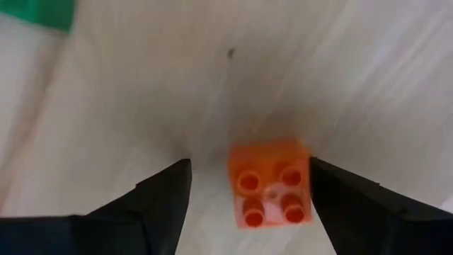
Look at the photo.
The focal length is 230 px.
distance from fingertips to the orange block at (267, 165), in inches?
about 1.0 inches
